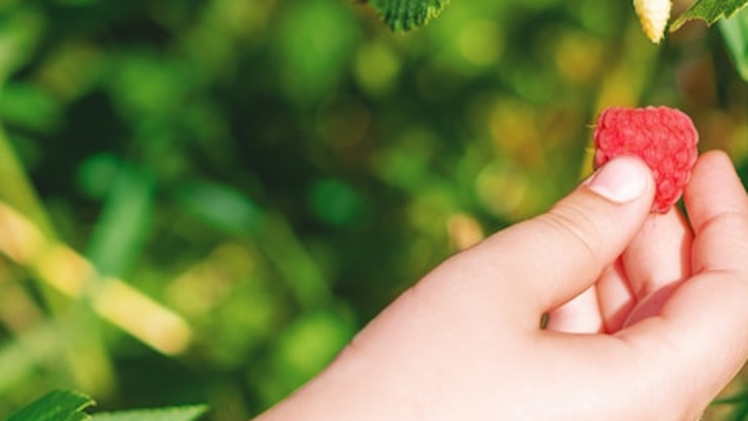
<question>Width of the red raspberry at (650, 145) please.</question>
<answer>0.02 m</answer>
